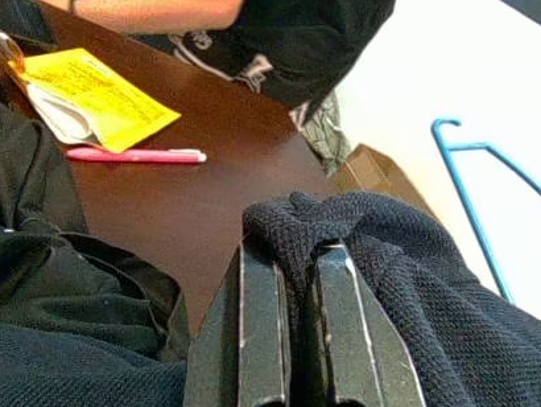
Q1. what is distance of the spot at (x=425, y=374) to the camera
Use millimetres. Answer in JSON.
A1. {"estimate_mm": 82}

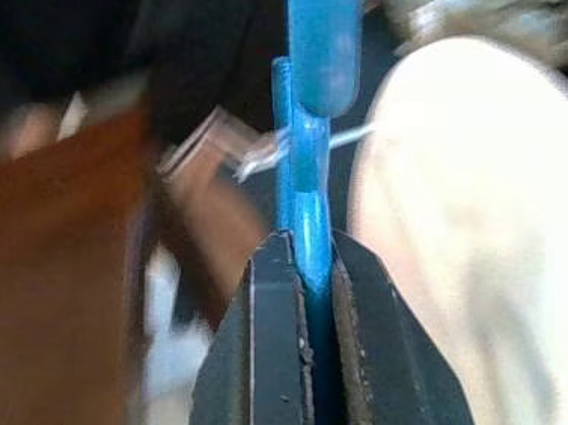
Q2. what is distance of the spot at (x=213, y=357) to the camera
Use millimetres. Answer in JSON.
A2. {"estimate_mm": 81}

